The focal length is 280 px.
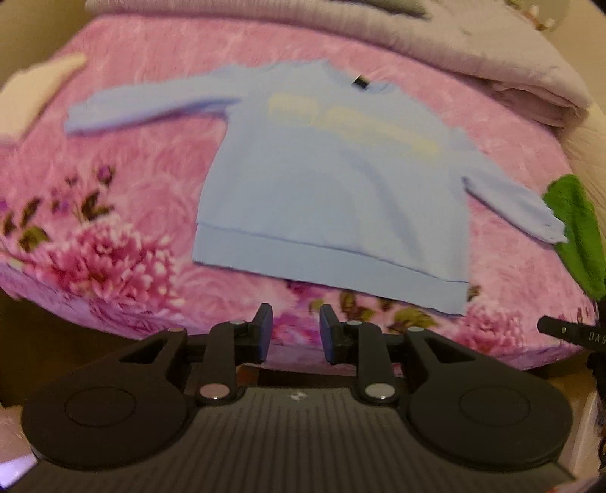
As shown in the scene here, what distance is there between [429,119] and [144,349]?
2.306ft

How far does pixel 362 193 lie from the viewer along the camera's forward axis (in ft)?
1.402

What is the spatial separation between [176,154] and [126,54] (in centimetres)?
45.1

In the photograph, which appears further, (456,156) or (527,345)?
(456,156)

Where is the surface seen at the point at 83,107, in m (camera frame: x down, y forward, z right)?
(-0.304, 0.402, -0.453)

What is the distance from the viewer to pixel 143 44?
20.80 inches

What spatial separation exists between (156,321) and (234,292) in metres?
0.117

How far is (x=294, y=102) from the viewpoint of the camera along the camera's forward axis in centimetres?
49.3

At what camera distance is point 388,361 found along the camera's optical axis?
7.7 centimetres

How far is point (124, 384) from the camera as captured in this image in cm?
5.9

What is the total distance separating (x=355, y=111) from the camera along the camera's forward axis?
518 mm

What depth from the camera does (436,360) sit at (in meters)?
0.073

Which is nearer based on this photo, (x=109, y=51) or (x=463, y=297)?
(x=463, y=297)

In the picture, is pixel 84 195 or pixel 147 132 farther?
pixel 147 132

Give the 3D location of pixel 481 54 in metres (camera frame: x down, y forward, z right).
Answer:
(-0.619, 0.582, 0.568)

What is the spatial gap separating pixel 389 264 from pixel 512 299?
0.290 metres

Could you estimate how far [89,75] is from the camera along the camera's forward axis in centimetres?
46.3

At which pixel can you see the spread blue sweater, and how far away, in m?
(333,197), 0.417 m
